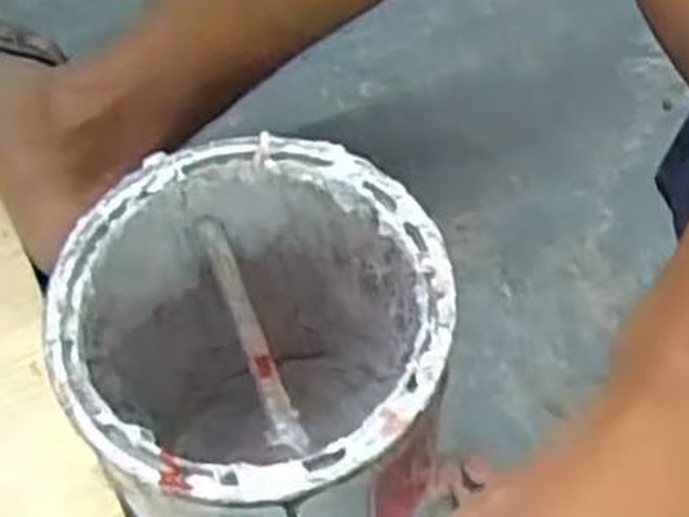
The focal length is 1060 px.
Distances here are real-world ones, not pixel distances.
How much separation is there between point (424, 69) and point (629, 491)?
19.84 inches

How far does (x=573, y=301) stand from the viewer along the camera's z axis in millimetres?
673

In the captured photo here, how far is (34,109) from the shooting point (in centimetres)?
64.1

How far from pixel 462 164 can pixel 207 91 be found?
0.203 meters

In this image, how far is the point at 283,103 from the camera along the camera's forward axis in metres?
0.755

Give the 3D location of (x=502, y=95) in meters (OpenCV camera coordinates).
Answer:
(0.116, -0.119, 0.770)

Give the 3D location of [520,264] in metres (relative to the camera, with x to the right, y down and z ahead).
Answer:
(0.114, 0.004, 0.684)

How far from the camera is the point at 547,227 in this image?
0.702 metres

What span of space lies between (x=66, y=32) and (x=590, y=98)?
400 millimetres

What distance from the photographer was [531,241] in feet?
2.283

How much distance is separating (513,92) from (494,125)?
3.4 centimetres

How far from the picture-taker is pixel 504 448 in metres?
0.618

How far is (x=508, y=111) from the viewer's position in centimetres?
76.4

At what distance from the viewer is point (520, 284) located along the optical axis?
26.63 inches

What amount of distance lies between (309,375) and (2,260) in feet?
0.652

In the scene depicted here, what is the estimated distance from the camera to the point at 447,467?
60.9 cm

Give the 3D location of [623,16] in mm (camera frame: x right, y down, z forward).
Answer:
(216, -187, 810)

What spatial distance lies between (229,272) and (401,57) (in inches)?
12.86
